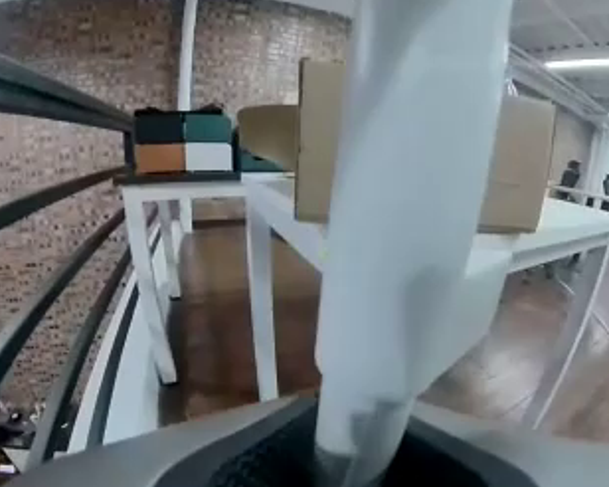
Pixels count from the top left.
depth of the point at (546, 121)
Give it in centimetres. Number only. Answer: 20.4
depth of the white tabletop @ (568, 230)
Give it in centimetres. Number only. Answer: 29.3
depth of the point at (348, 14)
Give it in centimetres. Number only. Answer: 278.1
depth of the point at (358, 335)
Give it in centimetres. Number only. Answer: 6.4
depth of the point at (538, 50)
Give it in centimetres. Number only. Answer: 345.4
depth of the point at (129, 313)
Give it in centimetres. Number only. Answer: 107.8
